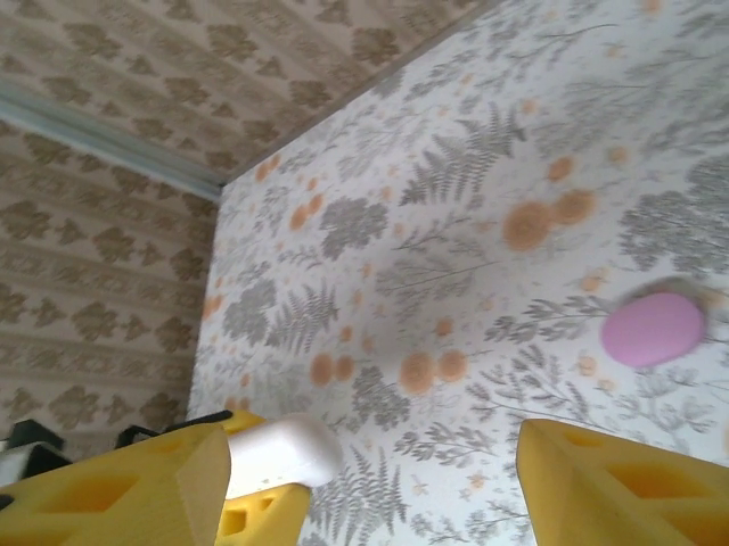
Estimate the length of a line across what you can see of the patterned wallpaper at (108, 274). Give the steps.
Real size: about 49.4 cm
Edges: (108, 164), (108, 441)
Size in pixels = 441 - 164 = 277 px
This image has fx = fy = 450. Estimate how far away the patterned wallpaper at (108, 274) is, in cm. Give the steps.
Depth = focal length * real size / size in pixels = 450 * 49.4 / 277 = 80.3 cm
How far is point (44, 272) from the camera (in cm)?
71.9
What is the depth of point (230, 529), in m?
0.187
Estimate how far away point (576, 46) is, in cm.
40.0
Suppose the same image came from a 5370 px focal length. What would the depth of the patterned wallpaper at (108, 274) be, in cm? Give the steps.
Depth = focal length * real size / size in pixels = 5370 * 49.4 / 277 = 957.7 cm
